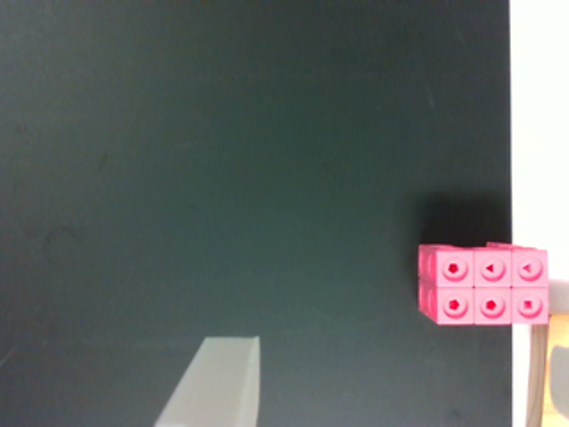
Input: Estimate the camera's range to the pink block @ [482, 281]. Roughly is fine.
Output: around 29 cm
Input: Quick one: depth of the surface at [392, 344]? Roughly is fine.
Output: around 33 cm
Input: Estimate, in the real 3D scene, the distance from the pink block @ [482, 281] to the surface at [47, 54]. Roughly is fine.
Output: around 28 cm
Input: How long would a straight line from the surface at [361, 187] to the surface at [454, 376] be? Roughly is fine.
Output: around 13 cm
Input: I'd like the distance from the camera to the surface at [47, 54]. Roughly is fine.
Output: around 33 cm
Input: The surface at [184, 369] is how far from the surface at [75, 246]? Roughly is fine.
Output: around 10 cm
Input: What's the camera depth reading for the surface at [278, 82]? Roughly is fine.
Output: around 33 cm
